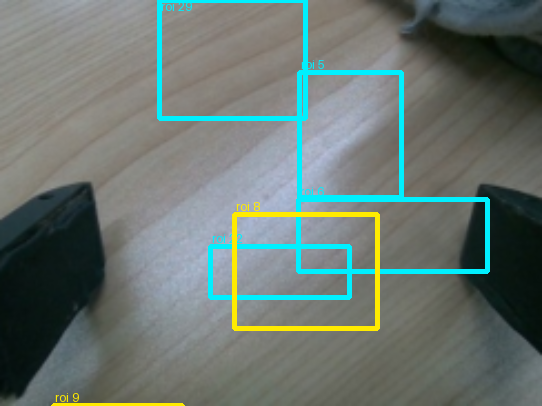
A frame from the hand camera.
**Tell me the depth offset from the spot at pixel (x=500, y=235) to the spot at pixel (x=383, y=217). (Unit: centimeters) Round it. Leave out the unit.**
3

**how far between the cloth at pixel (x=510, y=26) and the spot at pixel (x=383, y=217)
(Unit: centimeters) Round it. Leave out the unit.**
6

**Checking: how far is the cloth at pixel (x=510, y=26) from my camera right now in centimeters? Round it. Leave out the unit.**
10

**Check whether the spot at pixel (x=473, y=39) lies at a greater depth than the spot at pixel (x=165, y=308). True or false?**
true

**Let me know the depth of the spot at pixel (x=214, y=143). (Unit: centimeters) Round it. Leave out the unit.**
11

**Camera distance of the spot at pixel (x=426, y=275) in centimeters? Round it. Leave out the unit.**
10

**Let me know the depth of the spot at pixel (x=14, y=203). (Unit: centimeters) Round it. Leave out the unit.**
10

